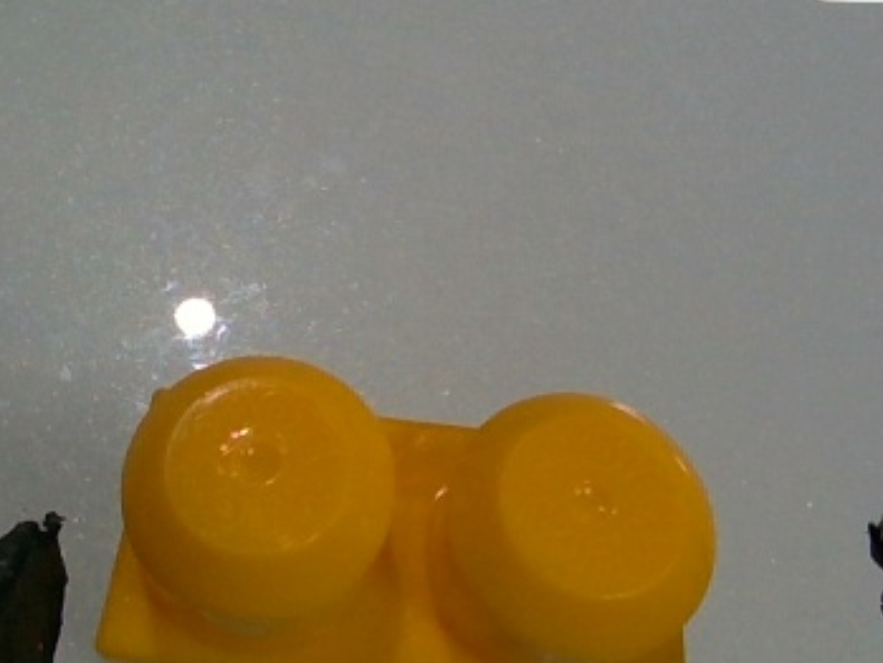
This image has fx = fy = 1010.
From the look of it, the small plastic yellow block is 93 mm from the camera.
